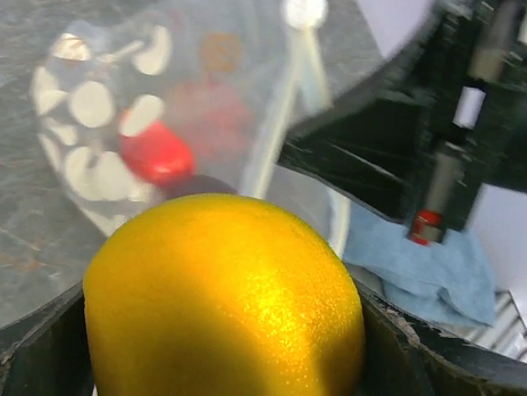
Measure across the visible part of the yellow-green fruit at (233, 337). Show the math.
Real span ≈ 6.3 cm
Edges: (91, 355), (361, 322)
Span in the image = √((361 - 91)² + (355 - 322)²) = 272 px
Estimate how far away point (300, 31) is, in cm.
18.8
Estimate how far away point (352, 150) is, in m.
0.208
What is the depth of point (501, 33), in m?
0.132
